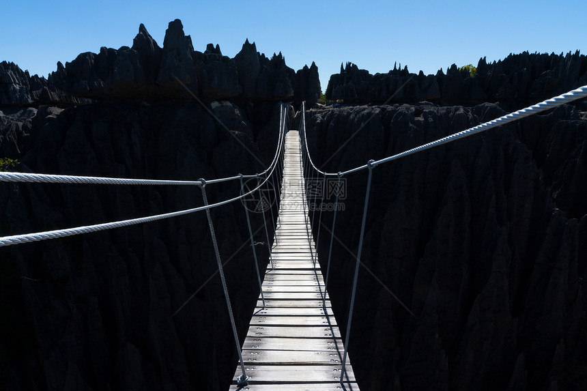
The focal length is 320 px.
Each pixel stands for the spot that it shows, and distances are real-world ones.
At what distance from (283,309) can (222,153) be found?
12212 millimetres

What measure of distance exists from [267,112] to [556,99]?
18.3 m

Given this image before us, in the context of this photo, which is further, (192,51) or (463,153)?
(192,51)

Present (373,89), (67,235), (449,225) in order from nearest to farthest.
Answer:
(67,235), (449,225), (373,89)

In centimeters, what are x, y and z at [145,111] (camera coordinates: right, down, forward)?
(-739, -420, 1599)

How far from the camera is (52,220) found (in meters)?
12.9

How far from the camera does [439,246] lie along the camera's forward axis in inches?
408

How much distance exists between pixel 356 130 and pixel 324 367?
11.0 meters

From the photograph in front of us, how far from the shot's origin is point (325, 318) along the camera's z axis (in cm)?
290

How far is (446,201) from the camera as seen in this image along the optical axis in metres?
10.6

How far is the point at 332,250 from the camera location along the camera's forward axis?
40.1 feet

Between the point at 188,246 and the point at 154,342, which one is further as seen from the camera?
the point at 188,246

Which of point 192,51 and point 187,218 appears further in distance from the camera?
point 192,51

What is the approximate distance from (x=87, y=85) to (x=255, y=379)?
17.9 metres

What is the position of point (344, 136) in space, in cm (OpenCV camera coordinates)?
(203, -235, 1278)

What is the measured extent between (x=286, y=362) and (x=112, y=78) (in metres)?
17.1

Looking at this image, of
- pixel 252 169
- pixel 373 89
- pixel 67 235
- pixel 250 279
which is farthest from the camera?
pixel 373 89

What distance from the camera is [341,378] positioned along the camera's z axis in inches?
82.3

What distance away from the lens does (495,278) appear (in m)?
9.45

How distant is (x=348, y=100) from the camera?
2044cm

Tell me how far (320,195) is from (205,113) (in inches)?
320

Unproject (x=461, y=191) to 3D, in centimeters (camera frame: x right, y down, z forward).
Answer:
(564, -14, 1077)

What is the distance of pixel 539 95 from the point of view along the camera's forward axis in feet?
68.8
